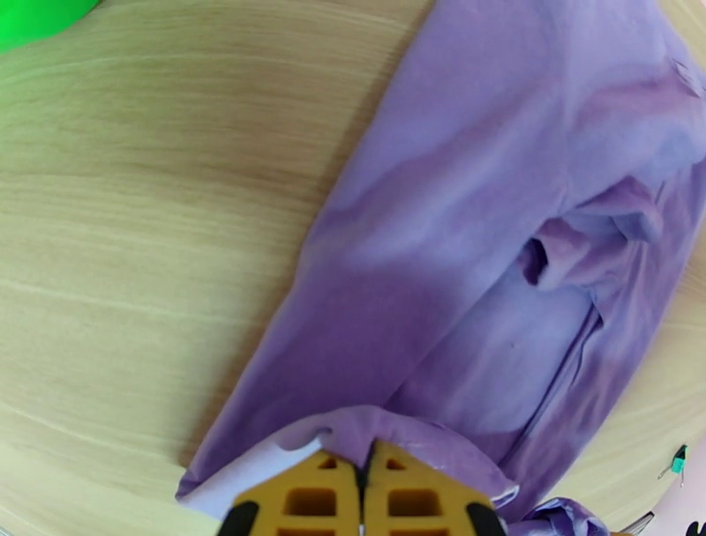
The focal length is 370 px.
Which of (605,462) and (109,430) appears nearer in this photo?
(109,430)

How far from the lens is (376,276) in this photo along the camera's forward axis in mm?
140

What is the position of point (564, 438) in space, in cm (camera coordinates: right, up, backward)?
(13.7, -10.9, -19.9)

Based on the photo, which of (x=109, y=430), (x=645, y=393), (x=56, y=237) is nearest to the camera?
(x=56, y=237)

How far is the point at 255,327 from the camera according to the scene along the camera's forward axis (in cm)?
14.8

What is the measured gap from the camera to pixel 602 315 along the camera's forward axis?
17.3 centimetres

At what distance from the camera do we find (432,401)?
17.1 cm

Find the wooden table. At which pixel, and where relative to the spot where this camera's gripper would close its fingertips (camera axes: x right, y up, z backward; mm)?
[150,220], offset (-84, 70, -37)

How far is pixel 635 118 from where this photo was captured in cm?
12.4

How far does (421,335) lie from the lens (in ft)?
0.505

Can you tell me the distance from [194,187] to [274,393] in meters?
0.090

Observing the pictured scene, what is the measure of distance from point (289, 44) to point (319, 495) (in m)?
0.144

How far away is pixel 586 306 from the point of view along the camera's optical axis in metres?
0.174

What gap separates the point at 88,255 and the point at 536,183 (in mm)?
190

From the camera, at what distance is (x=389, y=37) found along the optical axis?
122 mm

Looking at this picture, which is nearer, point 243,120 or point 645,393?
point 243,120

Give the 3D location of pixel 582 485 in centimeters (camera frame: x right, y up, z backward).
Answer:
(20.6, -19.2, -24.6)

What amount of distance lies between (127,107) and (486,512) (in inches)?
6.72

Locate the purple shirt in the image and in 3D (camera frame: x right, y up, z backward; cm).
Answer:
(459, 220), at (3.8, 2.1, -13.7)
